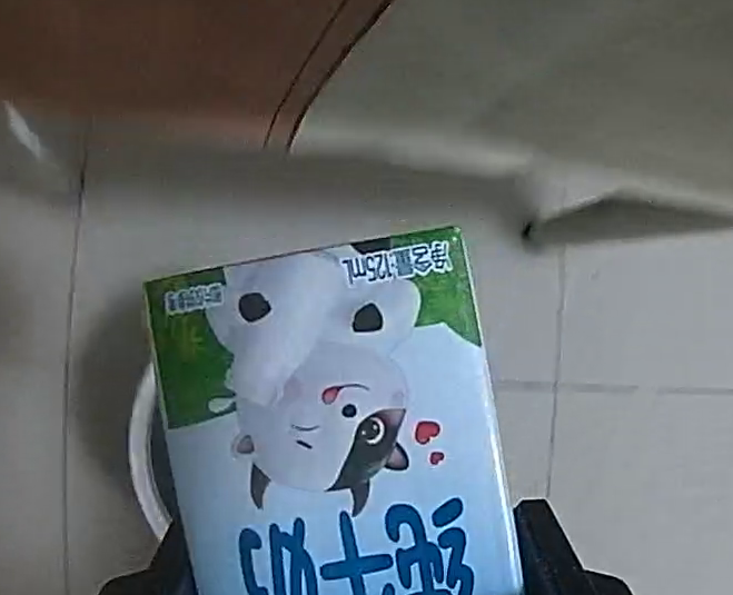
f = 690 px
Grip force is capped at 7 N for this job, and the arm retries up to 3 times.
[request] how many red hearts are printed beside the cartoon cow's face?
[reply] two hearts
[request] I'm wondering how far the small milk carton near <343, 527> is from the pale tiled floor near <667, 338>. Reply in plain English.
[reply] It comes to 941mm.
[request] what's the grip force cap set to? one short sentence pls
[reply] The grip force cap is 7 N.
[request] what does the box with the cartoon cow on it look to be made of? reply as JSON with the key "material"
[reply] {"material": "cardboard"}
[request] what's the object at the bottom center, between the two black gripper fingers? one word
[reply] carton
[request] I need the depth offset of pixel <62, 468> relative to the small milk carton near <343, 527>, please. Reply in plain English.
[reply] Close to 613mm.
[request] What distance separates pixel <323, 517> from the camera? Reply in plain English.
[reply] Roughly 93mm from the viewpoint.
